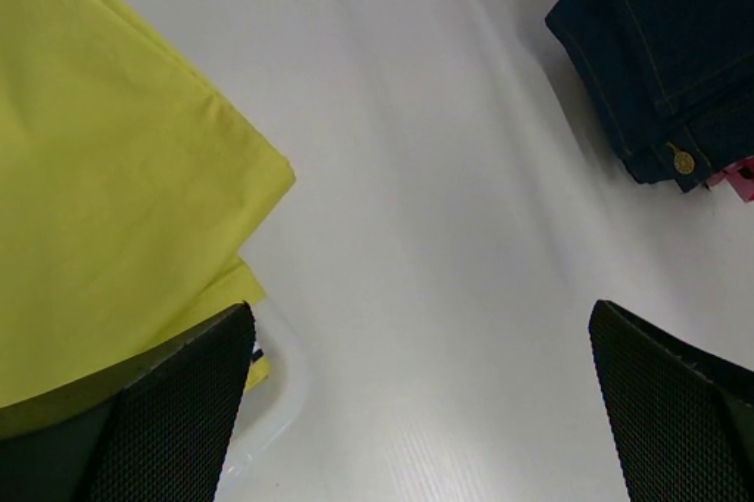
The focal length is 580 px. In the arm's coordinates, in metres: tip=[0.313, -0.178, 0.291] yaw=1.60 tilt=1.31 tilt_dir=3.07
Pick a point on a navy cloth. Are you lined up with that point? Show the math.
Navy cloth: at (681, 27)
Going straight down, the gripper lands at: (290, 426)
Gap right in the picture ≈ 0.266 m
Gap up in the picture ≈ 0.297 m
Picture right, in the arm's axes = (cos(yaw), sin(yaw)) = (cos(1.60), sin(1.60)) = (-0.029, 1.000)
Picture up, in the arm's axes = (-sin(yaw), cos(yaw)) = (-1.000, -0.029)
Move = gap right × picture right + gap up × picture up = 0.266 × (-0.029, 1.000) + 0.297 × (-1.000, -0.029) = (-0.305, 0.257) m
Target = tip + move = (0.313, -0.178) + (-0.305, 0.257) = (0.008, 0.079) m
Distance to move = √((-0.305)² + 0.257²) = 0.399 m
Lined up (within 0.02 m)? 0.399 ≥ 0.02, so no
